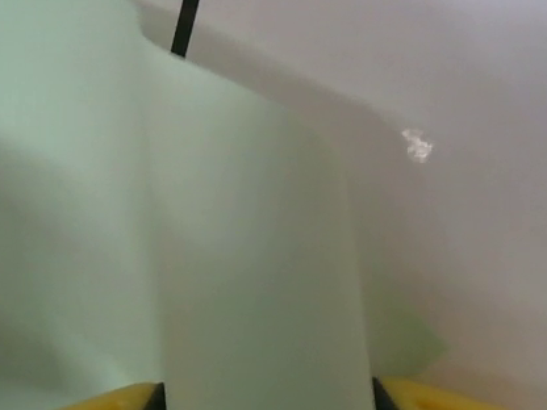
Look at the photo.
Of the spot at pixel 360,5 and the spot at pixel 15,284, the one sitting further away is the spot at pixel 15,284.
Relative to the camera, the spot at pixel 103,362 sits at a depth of twelve centimetres.
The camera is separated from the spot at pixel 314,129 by nine centimetres.
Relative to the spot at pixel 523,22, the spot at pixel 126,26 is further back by three centimetres.
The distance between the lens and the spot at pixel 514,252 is nine centimetres.
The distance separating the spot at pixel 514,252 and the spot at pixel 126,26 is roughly nine centimetres.
